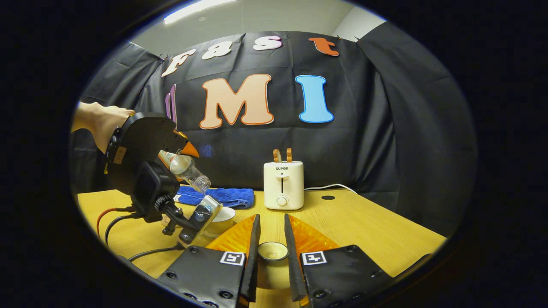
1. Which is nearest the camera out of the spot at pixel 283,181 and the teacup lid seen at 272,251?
the teacup lid seen at 272,251
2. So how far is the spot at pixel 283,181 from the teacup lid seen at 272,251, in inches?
12.3 inches
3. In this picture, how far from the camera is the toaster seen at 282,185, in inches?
15.7 inches
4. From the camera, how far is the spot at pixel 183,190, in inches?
19.4 inches
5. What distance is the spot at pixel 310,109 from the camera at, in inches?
23.6 inches
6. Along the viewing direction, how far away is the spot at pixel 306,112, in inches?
23.8 inches
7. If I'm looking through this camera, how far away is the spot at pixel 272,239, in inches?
9.6 inches
